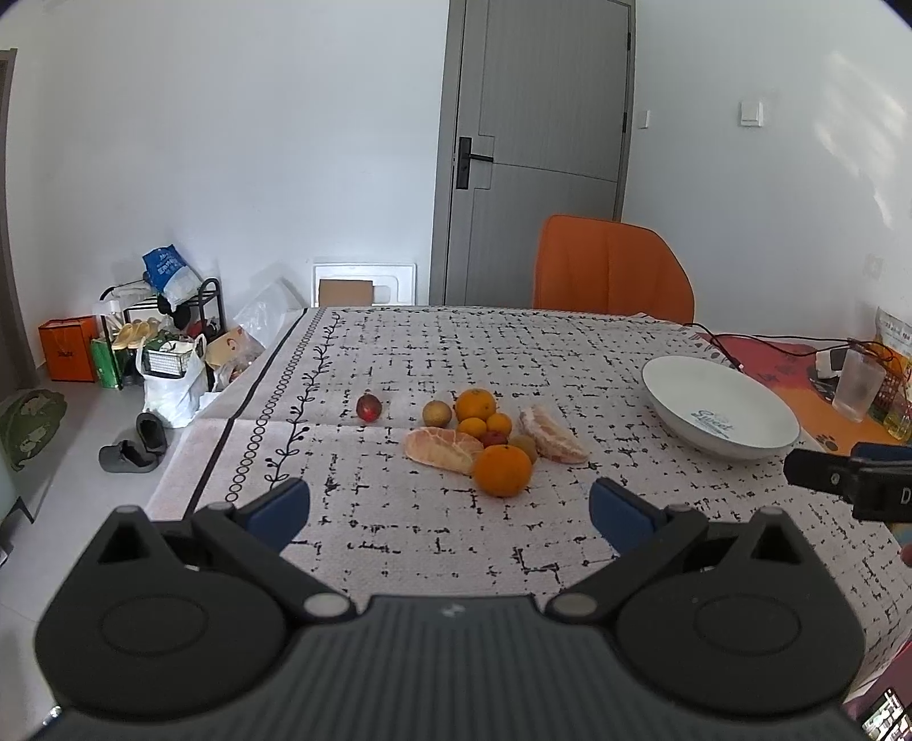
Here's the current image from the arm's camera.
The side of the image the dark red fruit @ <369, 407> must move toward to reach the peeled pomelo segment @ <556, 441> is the right.
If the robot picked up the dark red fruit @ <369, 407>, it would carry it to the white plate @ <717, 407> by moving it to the right in the frame.
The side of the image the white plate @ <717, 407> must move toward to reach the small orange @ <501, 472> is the left.
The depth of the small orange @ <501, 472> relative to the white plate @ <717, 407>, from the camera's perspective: closer.
